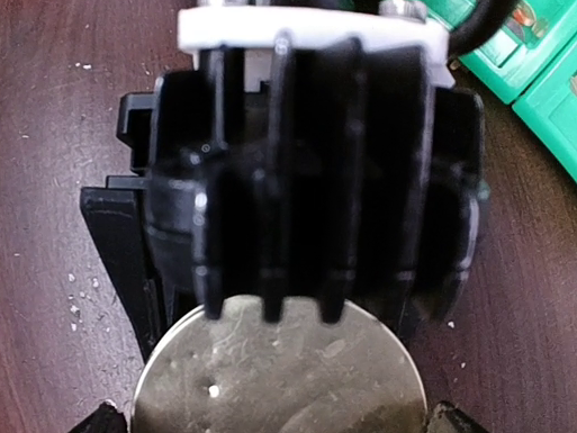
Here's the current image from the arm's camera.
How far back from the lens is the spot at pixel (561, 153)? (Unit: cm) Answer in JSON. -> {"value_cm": 14.9}
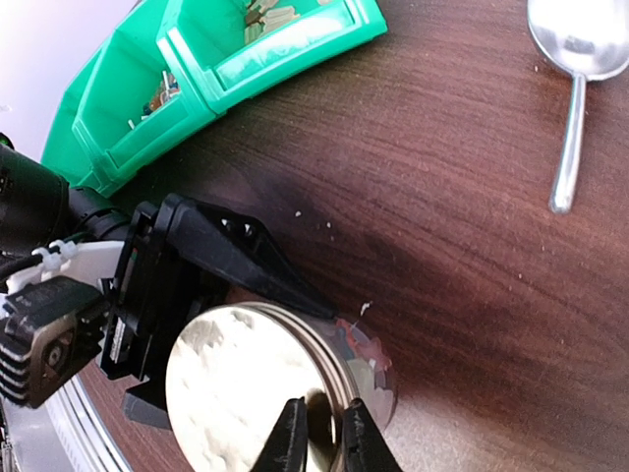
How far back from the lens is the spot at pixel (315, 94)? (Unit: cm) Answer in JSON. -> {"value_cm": 20.7}
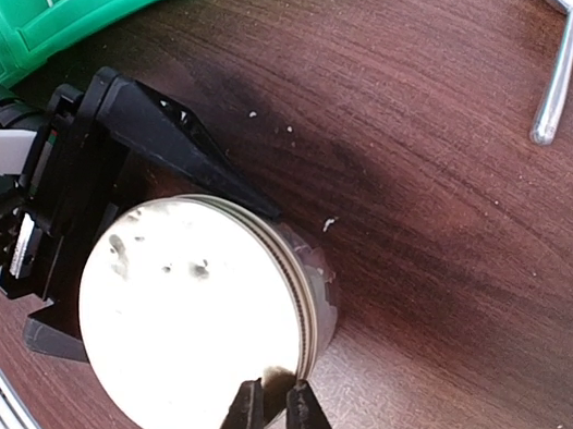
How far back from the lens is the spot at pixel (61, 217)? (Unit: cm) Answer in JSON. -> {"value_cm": 13.7}
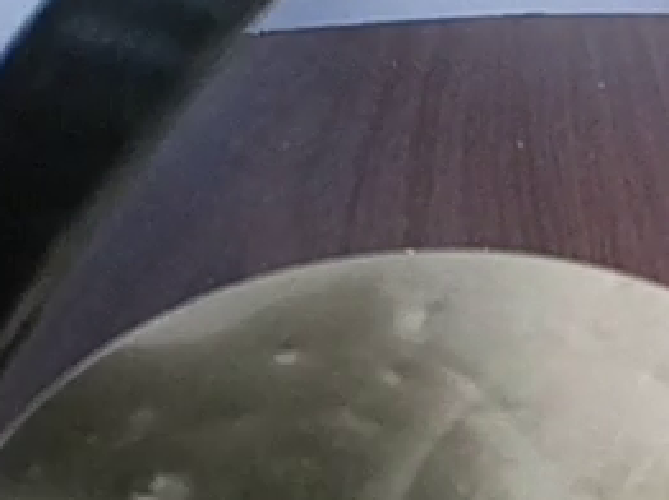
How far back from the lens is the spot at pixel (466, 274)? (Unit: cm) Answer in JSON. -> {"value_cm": 8.9}
